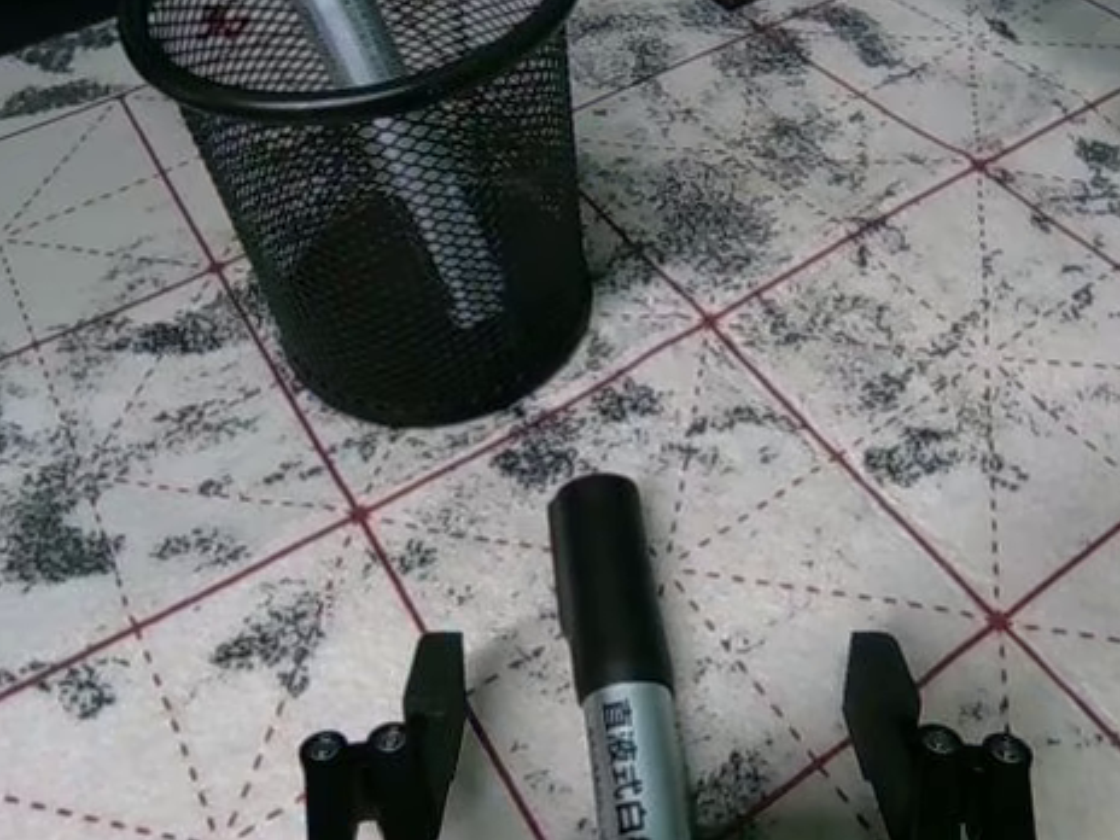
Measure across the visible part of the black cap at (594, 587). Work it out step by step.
Real size ≈ 1.9 cm
Edges: (557, 594), (652, 577)
Apparent size = sqrt((652 - 557)^2 + (594 - 577)^2) = 97 px
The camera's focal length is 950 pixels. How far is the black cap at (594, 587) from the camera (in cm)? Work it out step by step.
Depth = focal length * real size / apparent size = 950 * 1.9 / 97 = 18.6 cm
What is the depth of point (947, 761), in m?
0.137
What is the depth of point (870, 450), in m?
0.223
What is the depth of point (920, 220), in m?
0.269
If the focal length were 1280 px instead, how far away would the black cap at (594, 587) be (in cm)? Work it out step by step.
Depth = focal length * real size / apparent size = 1280 * 1.9 / 97 = 25.1 cm
